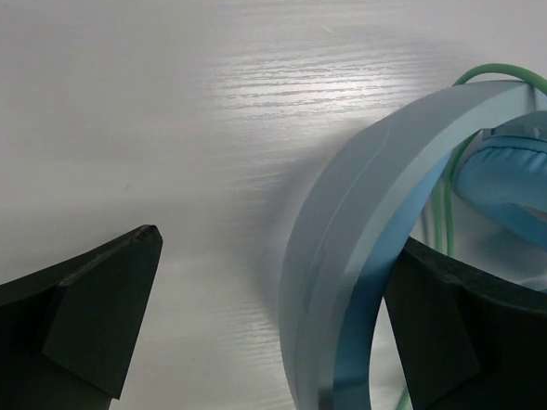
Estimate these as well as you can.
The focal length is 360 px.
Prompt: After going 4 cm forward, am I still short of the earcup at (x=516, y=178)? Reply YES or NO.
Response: NO

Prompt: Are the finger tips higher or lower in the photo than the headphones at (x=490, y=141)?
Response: lower

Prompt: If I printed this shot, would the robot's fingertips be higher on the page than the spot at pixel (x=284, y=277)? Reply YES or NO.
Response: YES

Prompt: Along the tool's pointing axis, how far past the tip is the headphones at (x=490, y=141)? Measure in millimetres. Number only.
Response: 37

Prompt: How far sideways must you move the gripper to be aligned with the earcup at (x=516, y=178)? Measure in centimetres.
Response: 10.6 to the right

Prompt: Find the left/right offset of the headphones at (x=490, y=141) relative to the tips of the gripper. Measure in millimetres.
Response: 100 to the right

